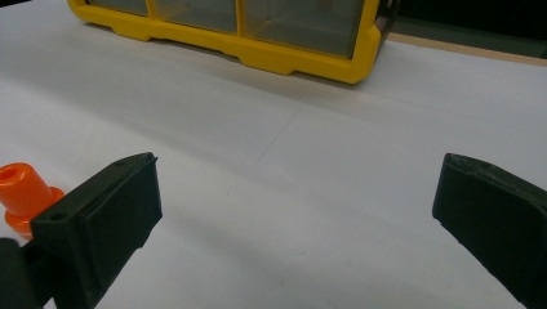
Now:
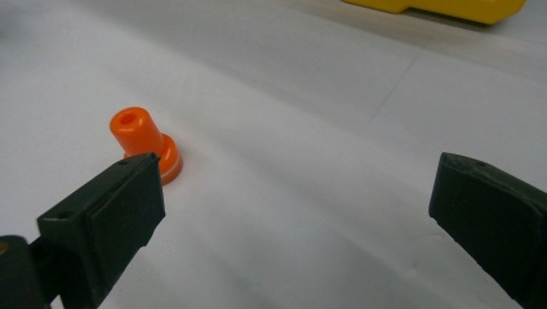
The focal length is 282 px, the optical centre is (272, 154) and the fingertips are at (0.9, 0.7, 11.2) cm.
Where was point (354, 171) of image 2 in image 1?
[238, 210]
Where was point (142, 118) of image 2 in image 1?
[24, 172]
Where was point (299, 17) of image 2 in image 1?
[205, 78]
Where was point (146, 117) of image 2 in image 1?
[29, 171]
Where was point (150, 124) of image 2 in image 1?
[33, 177]
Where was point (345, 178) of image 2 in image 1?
[230, 216]
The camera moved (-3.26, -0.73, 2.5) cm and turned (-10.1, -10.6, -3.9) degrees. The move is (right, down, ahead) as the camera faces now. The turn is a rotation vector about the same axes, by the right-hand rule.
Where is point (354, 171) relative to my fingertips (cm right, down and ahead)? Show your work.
Same point in image 1: (238, 210)
Lens distortion: small
Without the rotation = (238, 210) rotated by (10.1, 10.6, 3.9) degrees = (289, 159)
Shift in x = 289 − 354 = -65 px
Pixels from centre = 289 − 272 = 17 px
Depth = (focal length × move right − pixels from centre × move ahead) / shift = (282 × (-3.26) − 17 × 2.5) / (-65) = (-919.32 − 42.5) / (-65) = -961.82 / (-65) = 14.8 cm
Right of the camera = (x − centre x) × depth / focal length = (354 − 272) × 14.8 / 282 = 4.3 cm
Down from the camera = (y − centre y) × depth / focal length = (171 − 154) × 14.8 / 282 = 0.9 cm
From the fingertips = (right, down, depth) − fingertips = (4.3, 0.9, 14.8) − (0.9, 0.7, 11.2) = (3.4, 0.2, 3.6) cm
Between the fingers? no
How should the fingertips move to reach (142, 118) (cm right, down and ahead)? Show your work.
Same point in image 1: (24, 172)
Lens distortion: small
Without the rotation = (24, 172) rotated by (10.1, 10.6, 3.9) degrees = (104, 110)
Shift in x = 104 − 142 = -38 px
Pixels from centre = 104 − 272 = -168 px
Depth = (focal length × move right − pixels from centre × move ahead) / shift = (282 × (-3.26) − (-168) × 2.5) / (-38) = (-919.32 − (-420)) / (-38) = -499.32 / (-38) = 13.1 cm
Right of the camera = (x − centre x) × depth / focal length = (142 − 272) × 13.1 / 282 = -6.0 cm
Down from the camera = (y − centre y) × depth / focal length = (118 − 154) × 13.1 / 282 = -1.7 cm
From the fingertips = (right, down, depth) − fingertips = (-6.0, -1.7, 13.1) − (0.9, 0.7, 11.2) = (-6.9, -2.4, 1.9) cm
Between the fingers? no
